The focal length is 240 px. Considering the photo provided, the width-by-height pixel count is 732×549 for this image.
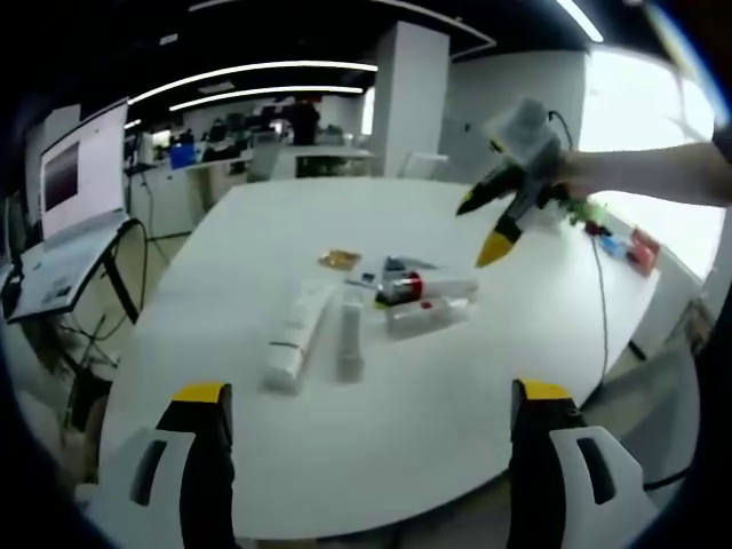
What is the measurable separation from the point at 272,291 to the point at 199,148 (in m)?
2.536

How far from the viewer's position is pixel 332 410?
21.7cm

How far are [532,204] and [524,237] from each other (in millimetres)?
555

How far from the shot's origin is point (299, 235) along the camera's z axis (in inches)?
21.40

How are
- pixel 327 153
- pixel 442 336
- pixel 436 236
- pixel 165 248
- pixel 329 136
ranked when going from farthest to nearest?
pixel 329 136 > pixel 327 153 > pixel 165 248 > pixel 436 236 > pixel 442 336

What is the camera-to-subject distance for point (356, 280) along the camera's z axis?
406mm

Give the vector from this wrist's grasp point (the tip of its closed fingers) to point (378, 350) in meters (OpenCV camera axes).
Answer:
(0.010, 0.043, 0.166)

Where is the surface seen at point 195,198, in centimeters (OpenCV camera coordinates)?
(-189.5, -81.0, 201.6)

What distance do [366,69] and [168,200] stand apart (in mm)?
4607

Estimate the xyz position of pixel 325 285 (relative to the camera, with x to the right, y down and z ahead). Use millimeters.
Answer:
(-76, 18, 390)

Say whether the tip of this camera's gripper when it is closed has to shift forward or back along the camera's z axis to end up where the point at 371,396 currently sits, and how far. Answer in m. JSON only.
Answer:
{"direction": "forward", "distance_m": 0.112}

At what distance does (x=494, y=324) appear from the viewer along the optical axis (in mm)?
341

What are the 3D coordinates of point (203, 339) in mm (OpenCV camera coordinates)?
(-230, 88, 265)

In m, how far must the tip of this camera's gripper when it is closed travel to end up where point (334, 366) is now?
0.156

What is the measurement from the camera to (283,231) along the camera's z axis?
554 mm

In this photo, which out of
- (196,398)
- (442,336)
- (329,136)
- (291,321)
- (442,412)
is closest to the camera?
(196,398)

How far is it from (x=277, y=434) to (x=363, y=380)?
0.111 meters

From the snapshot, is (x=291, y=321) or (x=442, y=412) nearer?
(x=442, y=412)

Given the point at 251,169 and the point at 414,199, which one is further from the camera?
the point at 251,169

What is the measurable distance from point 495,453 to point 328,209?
26.97 inches

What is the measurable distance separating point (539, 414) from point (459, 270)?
41.9 centimetres

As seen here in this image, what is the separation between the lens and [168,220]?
6.177 feet

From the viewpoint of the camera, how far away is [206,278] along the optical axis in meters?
0.376

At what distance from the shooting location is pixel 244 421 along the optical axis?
0.188 metres

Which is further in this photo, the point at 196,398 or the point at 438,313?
the point at 438,313

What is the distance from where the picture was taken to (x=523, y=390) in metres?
0.082

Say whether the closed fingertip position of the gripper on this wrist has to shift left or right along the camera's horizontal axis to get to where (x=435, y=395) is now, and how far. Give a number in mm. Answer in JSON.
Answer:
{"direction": "right", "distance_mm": 72}
